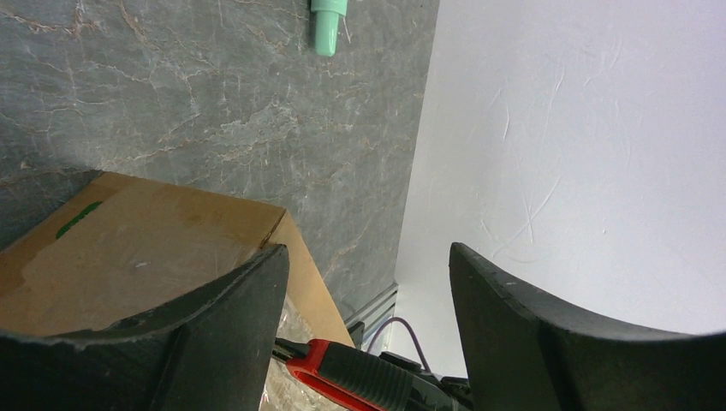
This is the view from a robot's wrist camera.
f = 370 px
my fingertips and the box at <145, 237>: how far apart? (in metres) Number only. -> 0.088
